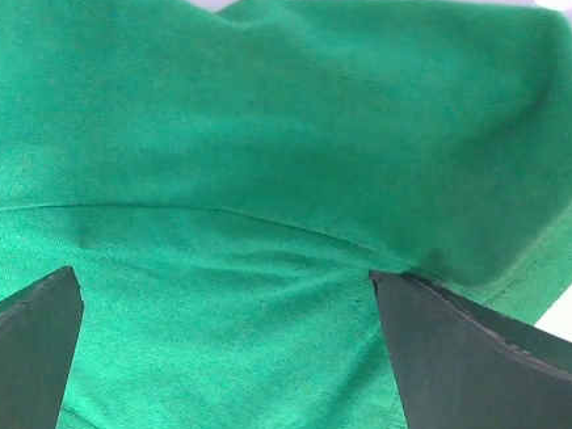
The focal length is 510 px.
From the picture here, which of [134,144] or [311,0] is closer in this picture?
[311,0]

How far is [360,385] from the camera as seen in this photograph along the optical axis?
0.573 ft

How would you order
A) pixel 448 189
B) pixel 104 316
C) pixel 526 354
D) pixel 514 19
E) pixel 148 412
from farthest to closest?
pixel 148 412, pixel 104 316, pixel 448 189, pixel 514 19, pixel 526 354

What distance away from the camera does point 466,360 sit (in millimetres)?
96

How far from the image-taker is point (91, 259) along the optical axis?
0.512ft

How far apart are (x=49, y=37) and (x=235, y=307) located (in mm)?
94

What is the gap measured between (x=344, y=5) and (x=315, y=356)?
0.353 feet

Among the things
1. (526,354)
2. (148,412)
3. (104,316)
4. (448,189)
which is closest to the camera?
(526,354)

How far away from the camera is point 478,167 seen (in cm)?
13.2

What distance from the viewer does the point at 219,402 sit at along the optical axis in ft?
0.605

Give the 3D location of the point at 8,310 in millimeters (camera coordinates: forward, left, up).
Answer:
(101, 58, -20)

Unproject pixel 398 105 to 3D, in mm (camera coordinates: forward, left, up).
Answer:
(125, -26, 26)

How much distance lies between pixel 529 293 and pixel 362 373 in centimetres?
5.7

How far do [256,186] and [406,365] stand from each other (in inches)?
2.35

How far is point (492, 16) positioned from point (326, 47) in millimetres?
36

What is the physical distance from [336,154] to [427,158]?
0.022 meters

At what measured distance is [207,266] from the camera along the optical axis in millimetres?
152

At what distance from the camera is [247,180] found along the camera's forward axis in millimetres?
140

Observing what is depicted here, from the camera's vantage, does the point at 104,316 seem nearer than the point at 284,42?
No

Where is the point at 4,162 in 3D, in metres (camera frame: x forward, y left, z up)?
(0.145, 0.084, 0.016)

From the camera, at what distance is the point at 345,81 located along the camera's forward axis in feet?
0.405

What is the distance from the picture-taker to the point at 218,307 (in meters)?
0.160

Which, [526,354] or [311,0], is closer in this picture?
[526,354]
